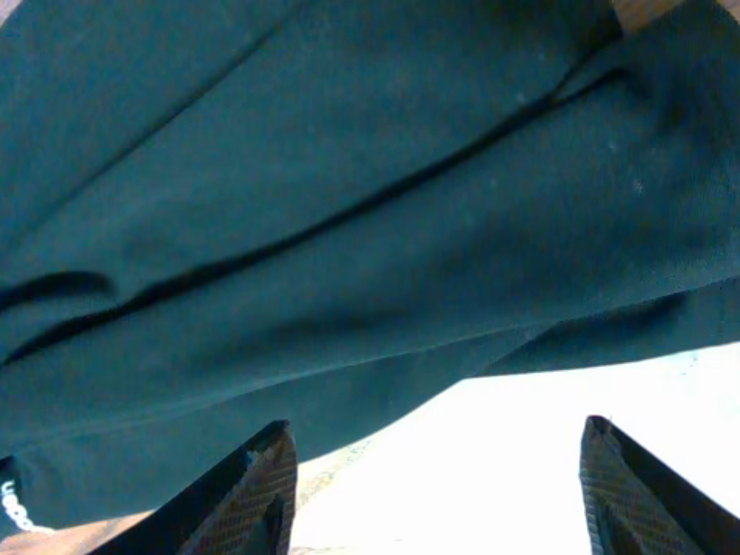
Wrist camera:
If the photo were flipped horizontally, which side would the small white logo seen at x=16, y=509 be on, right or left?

right

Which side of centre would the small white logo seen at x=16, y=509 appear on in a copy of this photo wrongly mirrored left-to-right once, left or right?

right

